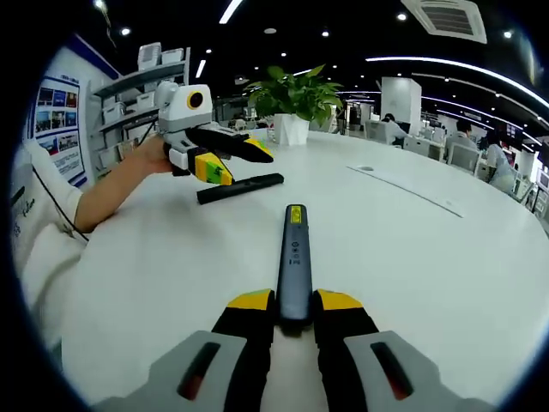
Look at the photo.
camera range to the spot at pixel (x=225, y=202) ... 10 in
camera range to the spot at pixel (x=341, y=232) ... 8 in
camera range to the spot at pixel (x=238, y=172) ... 16 in
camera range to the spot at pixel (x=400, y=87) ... 151 in
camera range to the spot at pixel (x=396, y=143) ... 98 in
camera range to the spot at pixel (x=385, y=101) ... 176 in
